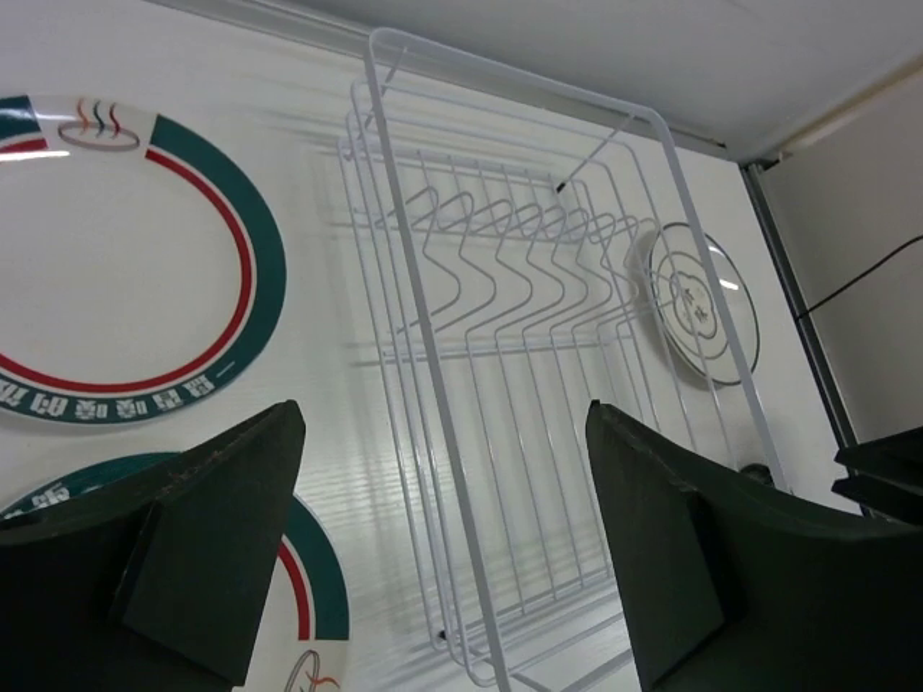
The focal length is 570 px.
From the camera's view, to reach the rimmed plate at pixel (303,640), which way must the dish rack at pixel (505,216) travel horizontally?
1) right 2) left
Answer: 2) left
The dish rack at pixel (505,216) is the target. Does the rimmed plate at pixel (303,640) need to go farther from the camera or closer to it to reach it? Choose one.
1) farther 2) closer
Answer: 1) farther
As the frame is displayed, does the rimmed plate at pixel (303,640) sit down or up from the dish rack at pixel (505,216)?
1) down 2) up
Answer: 1) down
